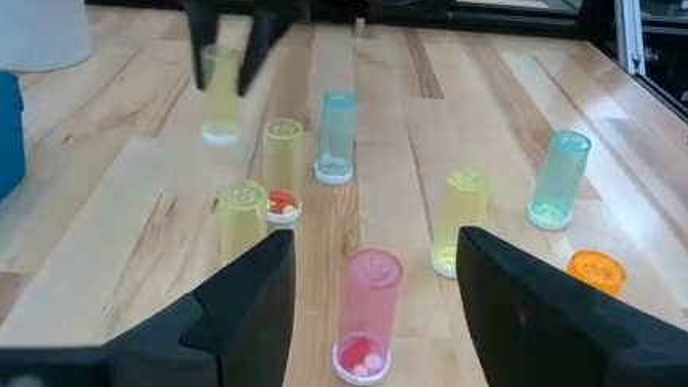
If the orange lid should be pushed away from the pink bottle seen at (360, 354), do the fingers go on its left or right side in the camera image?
left
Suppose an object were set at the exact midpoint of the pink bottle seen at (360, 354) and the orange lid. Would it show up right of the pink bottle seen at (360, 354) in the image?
yes
